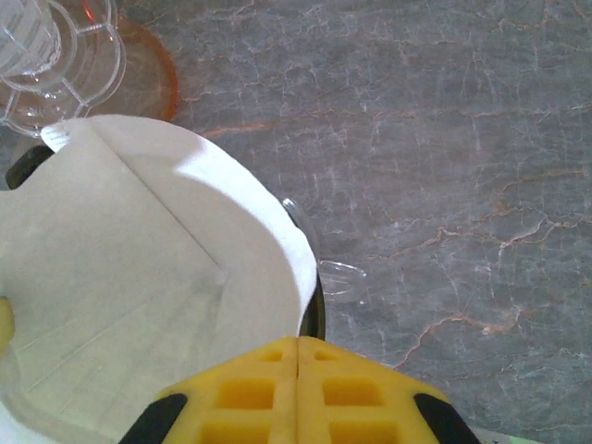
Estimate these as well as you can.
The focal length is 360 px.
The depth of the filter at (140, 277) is thirteen centimetres.
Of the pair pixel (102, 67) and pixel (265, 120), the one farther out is pixel (265, 120).
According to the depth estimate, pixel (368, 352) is twenty-seven centimetres from the camera.
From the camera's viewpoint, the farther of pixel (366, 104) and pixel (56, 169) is pixel (366, 104).
